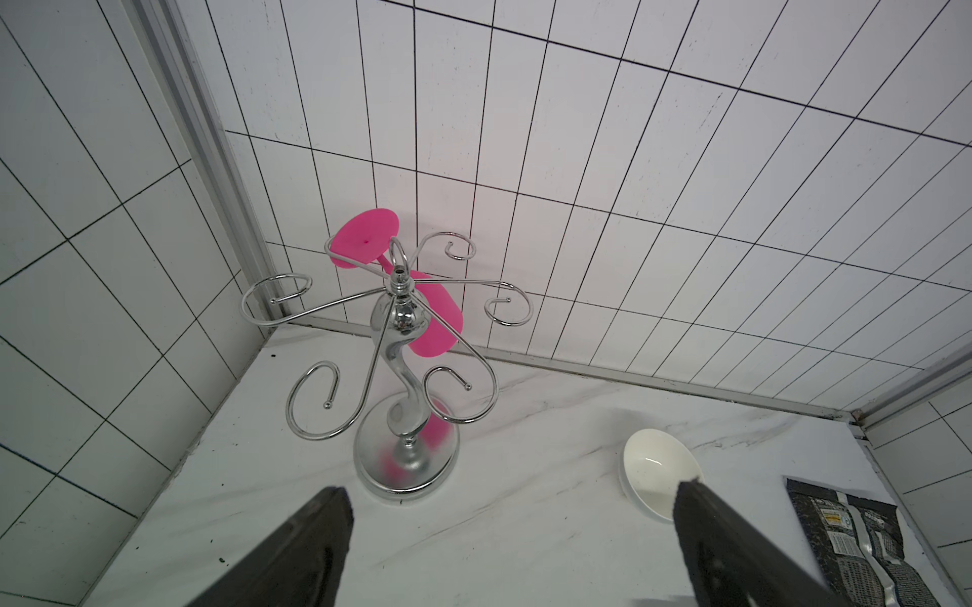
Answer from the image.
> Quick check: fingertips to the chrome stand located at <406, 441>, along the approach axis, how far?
28 cm.
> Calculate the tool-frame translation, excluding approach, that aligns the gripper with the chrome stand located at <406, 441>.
13 cm left, 28 cm down.
